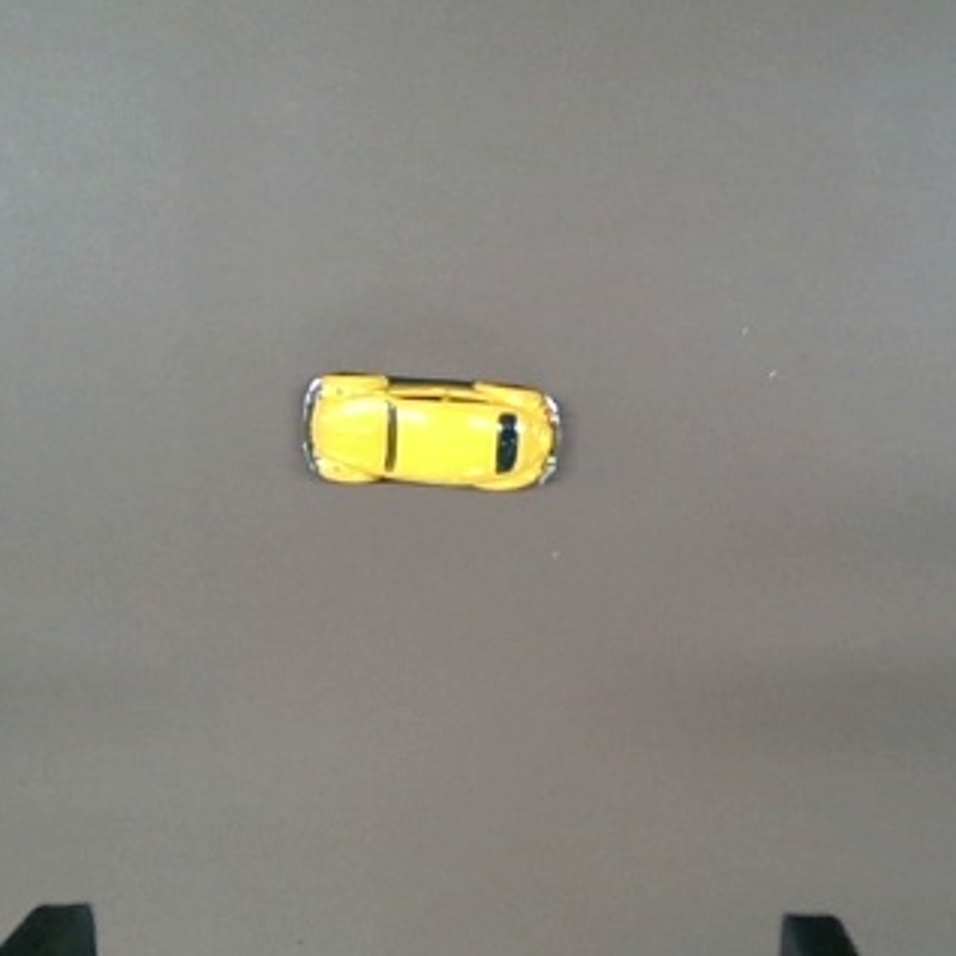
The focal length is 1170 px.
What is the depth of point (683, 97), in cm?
50.5
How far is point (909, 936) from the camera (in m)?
0.58
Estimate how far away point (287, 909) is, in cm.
57.3
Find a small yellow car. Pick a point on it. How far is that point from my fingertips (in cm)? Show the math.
Where the fingertips would meet: pixel (447, 939), depth ≈ 16.4 cm
Small yellow car: pixel (374, 428), depth ≈ 49.8 cm
Ahead = object depth - fingertip depth = 49.8 - 16.4 = 33.4 cm
Right of the fingertips ≈ -5.3 cm
Down from the fingertips ≈ -9.7 cm
Distance = √(ahead² + right² + down²) = √(33.4² + (-5.3)² + (-9.7)²) = 35.2 cm
